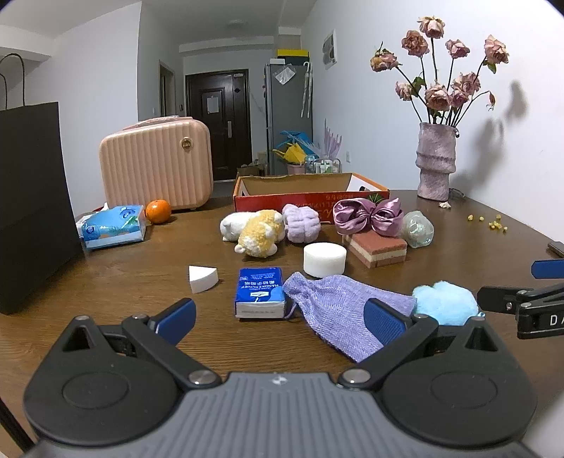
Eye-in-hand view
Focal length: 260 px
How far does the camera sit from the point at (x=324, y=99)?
2511 mm
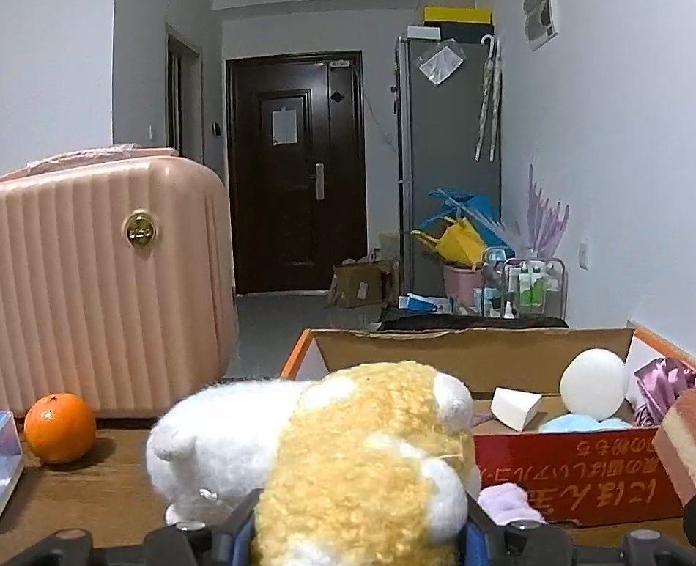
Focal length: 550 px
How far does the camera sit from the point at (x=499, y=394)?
468 mm
